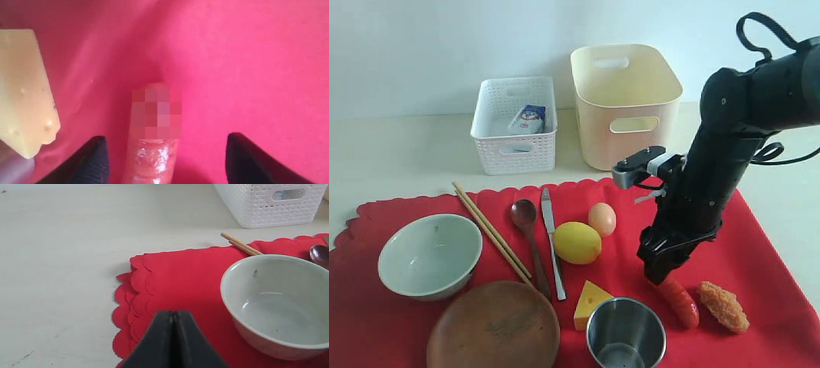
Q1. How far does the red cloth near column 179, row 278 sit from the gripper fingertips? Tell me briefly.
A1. 273 millimeters away.

